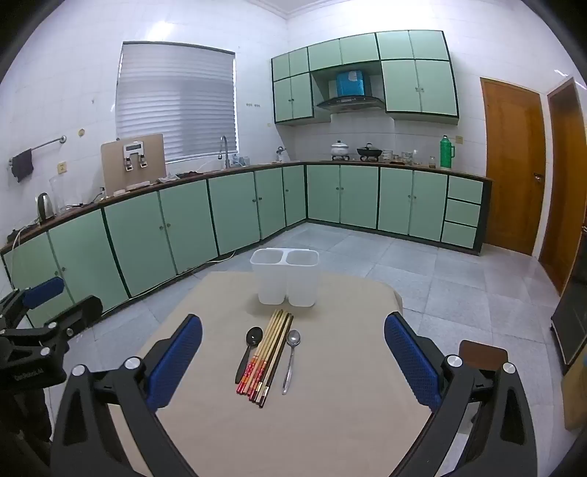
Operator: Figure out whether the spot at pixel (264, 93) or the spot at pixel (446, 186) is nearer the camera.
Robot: The spot at pixel (446, 186).
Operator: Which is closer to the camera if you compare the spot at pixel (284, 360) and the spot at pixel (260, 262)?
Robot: The spot at pixel (284, 360).
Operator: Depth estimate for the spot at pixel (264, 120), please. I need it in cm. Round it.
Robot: 262 cm.
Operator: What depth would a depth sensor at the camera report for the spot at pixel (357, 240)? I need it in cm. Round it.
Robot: 223 cm.
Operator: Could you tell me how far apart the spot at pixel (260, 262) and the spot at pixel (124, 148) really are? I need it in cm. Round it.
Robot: 157 cm.
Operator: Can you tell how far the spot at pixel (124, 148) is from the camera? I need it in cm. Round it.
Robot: 119 cm.
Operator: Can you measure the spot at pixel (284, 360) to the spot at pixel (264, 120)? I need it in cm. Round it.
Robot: 298 cm.
